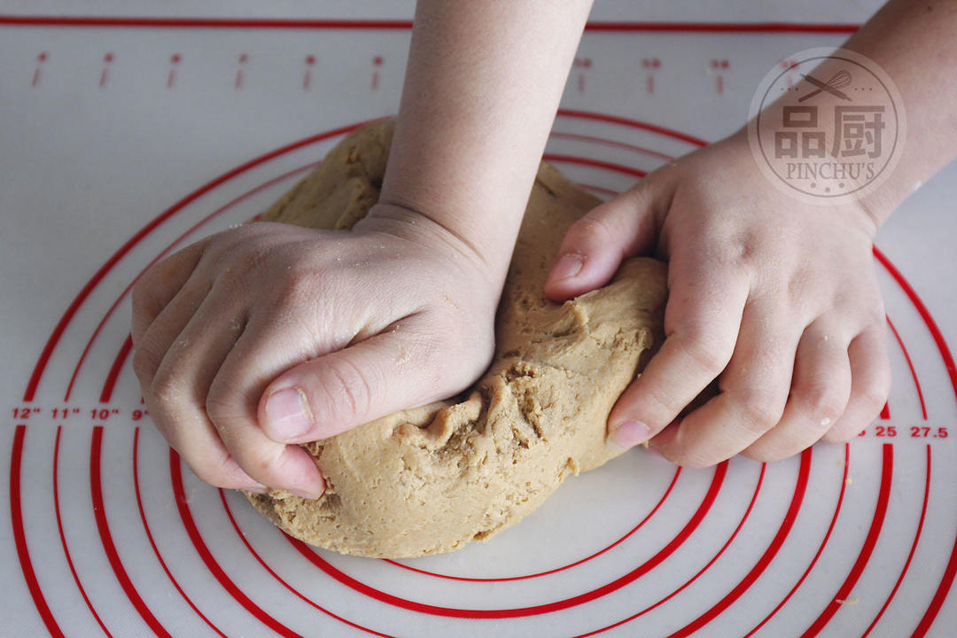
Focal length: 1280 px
Question: I'd like the distance from the camera to the dough at [499, 411]. [cm] Number only.
Answer: 38.8

Question: What distance separates the point at [344, 331] from the camera? [cm] Number only.
Answer: 37.6

Question: Quick check: how far is the point at [344, 331] from the dough at [499, 411]? [cm] Number only.
Answer: 5.3

